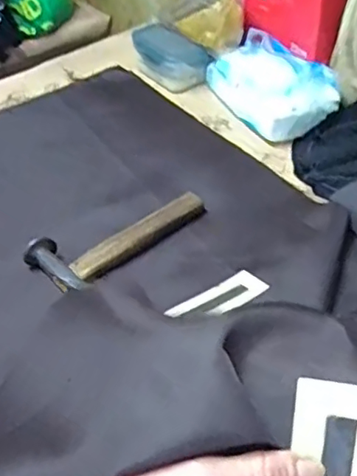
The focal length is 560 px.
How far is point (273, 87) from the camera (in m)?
0.761
